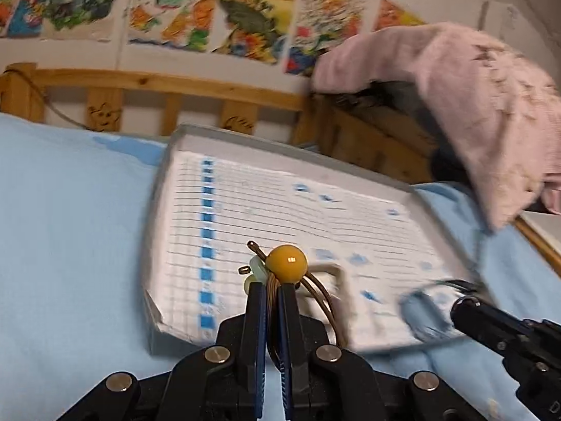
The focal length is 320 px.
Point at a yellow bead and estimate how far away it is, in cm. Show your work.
Location: (287, 261)
Edges: (273, 249), (302, 277)
Span in pixels = sqrt((302 - 273)**2 + (277 - 249)**2) = 40 px
Physical span ~ 1.8 cm
Depth = focal length * physical span / span in pixels = 320 * 1.8 / 40 = 14.4 cm
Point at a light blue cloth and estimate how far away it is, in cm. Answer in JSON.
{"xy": [2, 228], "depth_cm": 15.8}
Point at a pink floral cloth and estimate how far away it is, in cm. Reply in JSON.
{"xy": [498, 108], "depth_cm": 43.3}
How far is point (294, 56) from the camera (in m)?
1.012
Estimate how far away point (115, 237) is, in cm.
21.5
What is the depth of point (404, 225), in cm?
40.1
